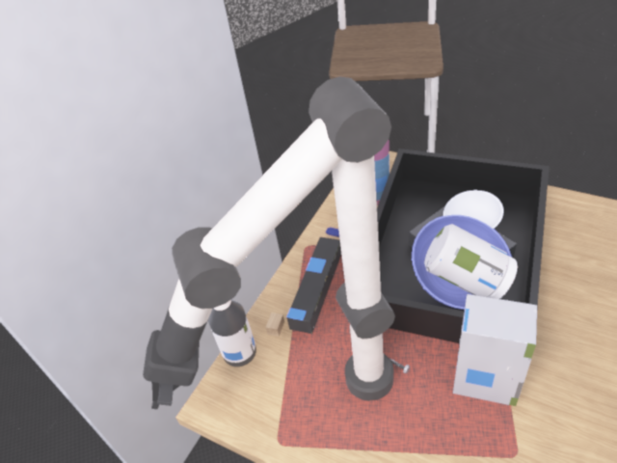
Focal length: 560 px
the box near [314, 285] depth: 1.00 m.
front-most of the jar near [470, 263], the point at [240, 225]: The point at [240, 225].
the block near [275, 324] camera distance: 0.97 m.
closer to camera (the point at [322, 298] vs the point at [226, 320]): The point at [226, 320].
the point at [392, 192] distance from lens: 1.14 m.
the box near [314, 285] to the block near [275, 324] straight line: 0.10 m.
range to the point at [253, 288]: 1.74 m.
